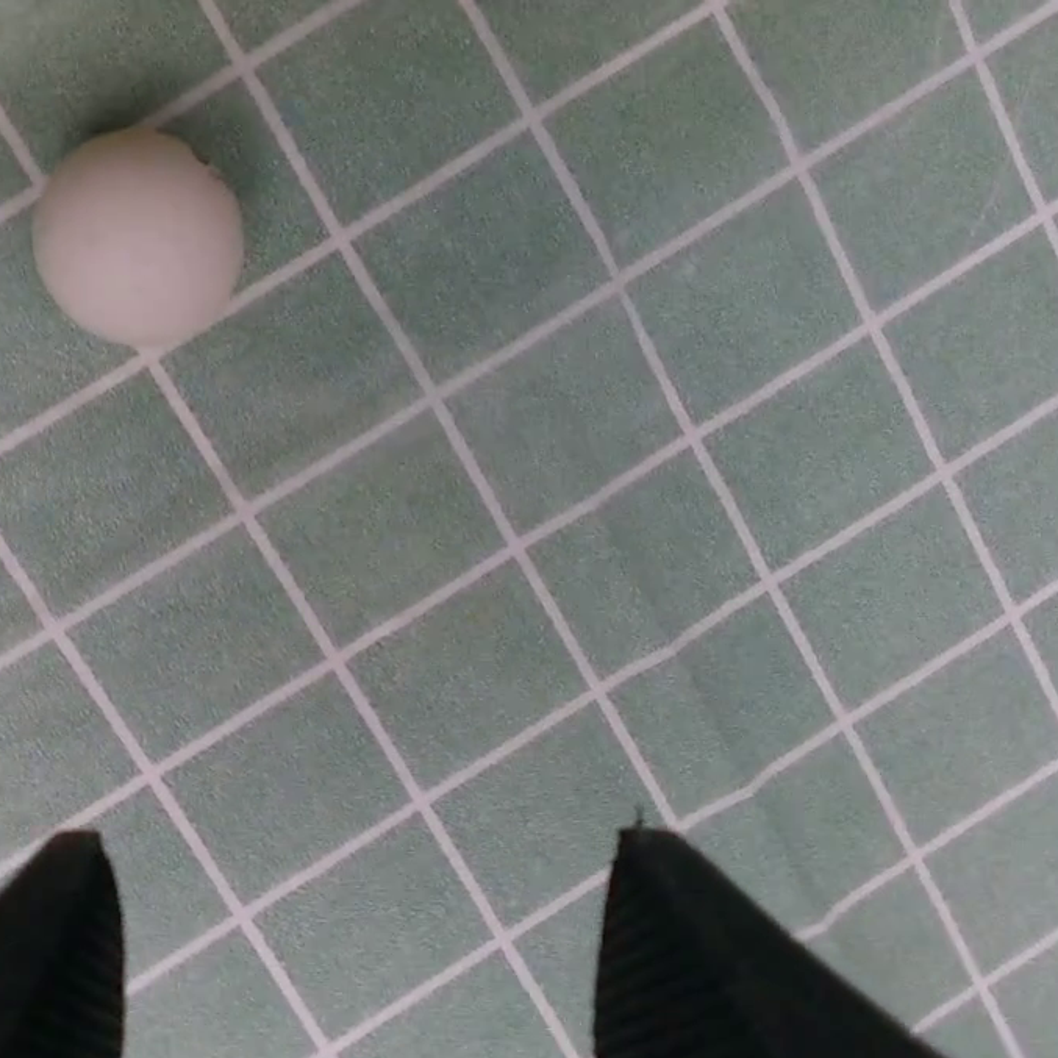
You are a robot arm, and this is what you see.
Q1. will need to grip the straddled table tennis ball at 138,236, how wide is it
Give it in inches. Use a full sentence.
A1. A grasp on the straddled table tennis ball at 138,236 requires a jaw opening of about 1.6 inches.

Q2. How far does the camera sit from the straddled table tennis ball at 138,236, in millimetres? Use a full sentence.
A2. Looking through the camera, the straddled table tennis ball at 138,236 is about 258 millimetres away.

